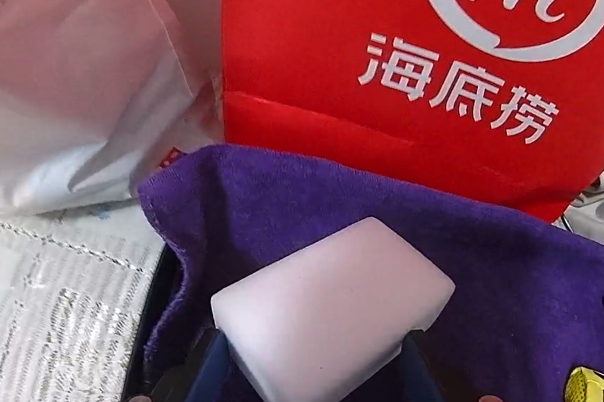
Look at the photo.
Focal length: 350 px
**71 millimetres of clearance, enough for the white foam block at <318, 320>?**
yes

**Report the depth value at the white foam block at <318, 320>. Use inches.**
Roughly 4.5 inches from the viewpoint.

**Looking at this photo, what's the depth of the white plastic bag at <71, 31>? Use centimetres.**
Somewhere near 8.8 centimetres.

